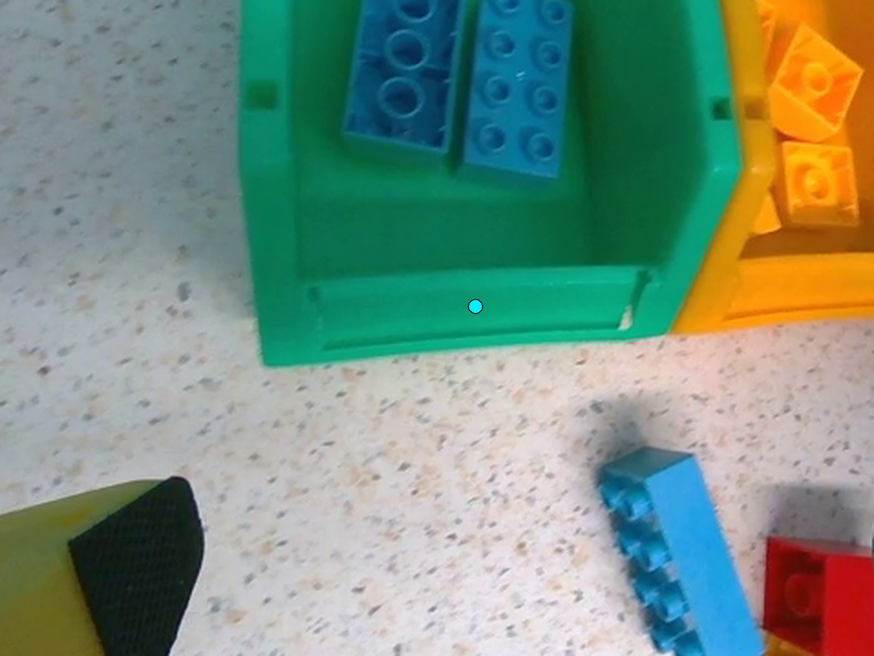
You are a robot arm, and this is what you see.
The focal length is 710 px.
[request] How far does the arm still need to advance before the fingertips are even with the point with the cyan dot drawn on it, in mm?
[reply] 102 mm
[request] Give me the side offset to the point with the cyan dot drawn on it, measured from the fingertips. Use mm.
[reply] 17 mm left
